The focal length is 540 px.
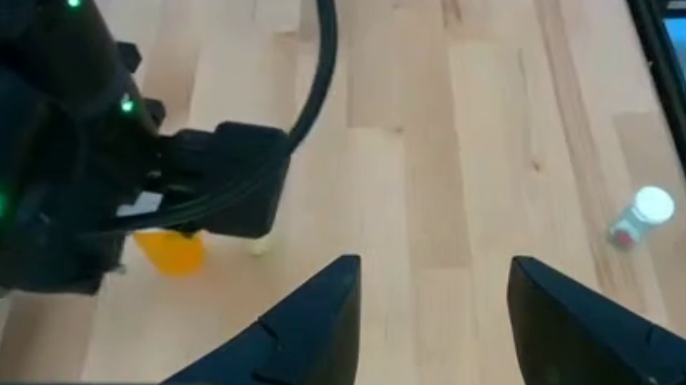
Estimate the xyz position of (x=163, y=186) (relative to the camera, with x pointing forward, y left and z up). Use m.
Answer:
(0.287, 0.092, 0.003)

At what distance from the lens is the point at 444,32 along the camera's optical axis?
515mm

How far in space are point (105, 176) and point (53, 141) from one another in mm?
47

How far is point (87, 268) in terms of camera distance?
0.24 m

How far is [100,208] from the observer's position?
24.6 cm

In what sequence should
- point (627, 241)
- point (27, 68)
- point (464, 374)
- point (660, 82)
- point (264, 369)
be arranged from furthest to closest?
point (660, 82) → point (627, 241) → point (464, 374) → point (27, 68) → point (264, 369)

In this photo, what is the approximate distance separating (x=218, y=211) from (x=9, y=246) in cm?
10.2

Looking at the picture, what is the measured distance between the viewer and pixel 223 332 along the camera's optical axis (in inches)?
15.64

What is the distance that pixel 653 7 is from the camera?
511 mm

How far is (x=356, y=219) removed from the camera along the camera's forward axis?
43.1 cm

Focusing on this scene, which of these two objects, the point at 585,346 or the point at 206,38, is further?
the point at 206,38

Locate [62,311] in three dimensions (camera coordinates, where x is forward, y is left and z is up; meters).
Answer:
(0.413, 0.206, -0.088)

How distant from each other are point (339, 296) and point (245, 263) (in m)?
0.34

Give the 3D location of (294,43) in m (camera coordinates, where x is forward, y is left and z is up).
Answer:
(0.519, 0.045, 0.142)

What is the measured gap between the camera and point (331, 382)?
0.08 metres

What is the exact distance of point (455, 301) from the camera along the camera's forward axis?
39.5 cm

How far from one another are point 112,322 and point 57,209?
0.22 m

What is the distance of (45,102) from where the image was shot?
194 mm

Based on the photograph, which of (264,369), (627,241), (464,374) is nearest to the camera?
(264,369)

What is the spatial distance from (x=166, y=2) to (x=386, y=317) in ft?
1.27

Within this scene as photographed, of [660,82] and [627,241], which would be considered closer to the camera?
[627,241]

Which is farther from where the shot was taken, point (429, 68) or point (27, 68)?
point (429, 68)

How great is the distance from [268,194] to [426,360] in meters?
0.18
